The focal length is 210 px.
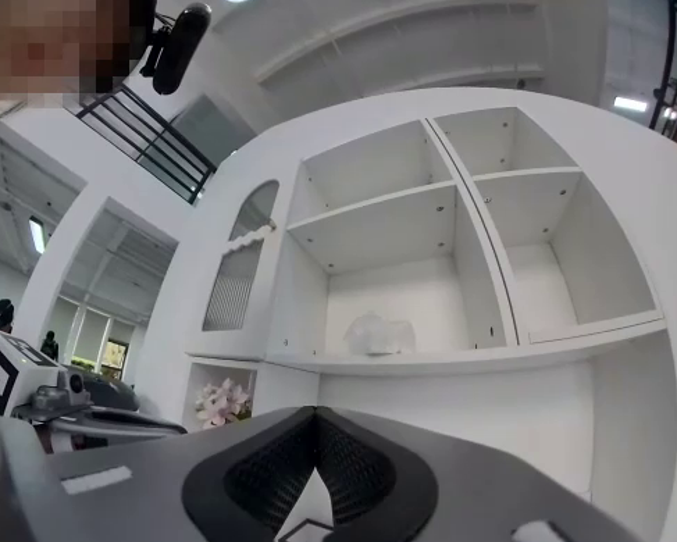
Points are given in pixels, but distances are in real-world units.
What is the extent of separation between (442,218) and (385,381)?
0.403 meters

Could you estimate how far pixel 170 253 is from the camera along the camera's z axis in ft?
7.057

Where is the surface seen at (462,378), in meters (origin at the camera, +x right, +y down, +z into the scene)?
(0.280, 0.230, 0.397)

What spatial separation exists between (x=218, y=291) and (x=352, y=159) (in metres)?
0.582

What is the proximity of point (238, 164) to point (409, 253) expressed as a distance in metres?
2.187

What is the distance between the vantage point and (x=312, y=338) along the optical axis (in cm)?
52.9

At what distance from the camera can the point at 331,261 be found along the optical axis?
2.071 feet

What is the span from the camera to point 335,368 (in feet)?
1.231

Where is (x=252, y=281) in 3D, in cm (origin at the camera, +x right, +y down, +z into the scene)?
(-20.1, 2.2, 46.6)

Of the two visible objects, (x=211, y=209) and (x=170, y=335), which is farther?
(x=211, y=209)

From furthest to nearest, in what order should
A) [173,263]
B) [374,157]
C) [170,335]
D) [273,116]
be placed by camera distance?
[273,116] → [173,263] → [170,335] → [374,157]

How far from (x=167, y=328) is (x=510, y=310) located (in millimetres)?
1638

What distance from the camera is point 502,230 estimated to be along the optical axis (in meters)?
0.458

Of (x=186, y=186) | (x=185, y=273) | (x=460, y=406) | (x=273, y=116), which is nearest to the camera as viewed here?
(x=460, y=406)

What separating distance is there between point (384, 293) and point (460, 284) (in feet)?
0.677

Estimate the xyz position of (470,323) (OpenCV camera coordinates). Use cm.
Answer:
(30.3, 11.1, 43.2)

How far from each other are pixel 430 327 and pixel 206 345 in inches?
21.80

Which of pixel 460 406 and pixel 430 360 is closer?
pixel 430 360

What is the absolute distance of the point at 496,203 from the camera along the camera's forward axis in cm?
39.9

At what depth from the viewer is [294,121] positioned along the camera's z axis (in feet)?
6.452

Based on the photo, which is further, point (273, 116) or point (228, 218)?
point (273, 116)

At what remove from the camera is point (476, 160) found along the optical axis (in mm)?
605

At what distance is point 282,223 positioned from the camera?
0.518 meters
